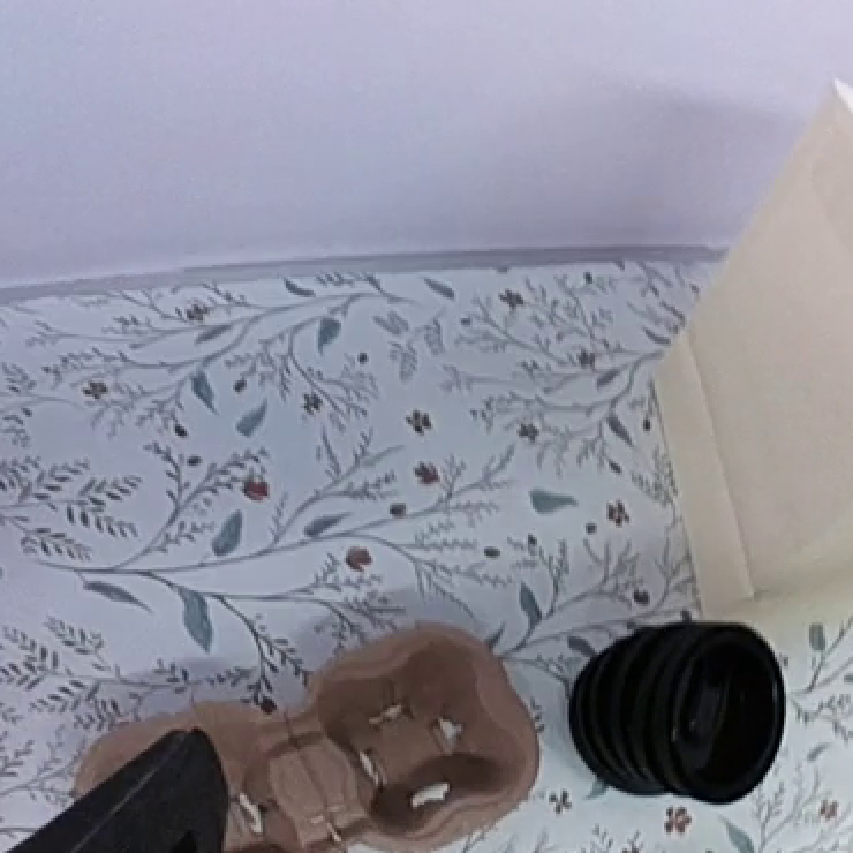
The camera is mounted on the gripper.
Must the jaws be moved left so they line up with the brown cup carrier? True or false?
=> True.
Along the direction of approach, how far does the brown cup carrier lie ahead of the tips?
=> Something like 19.0cm.
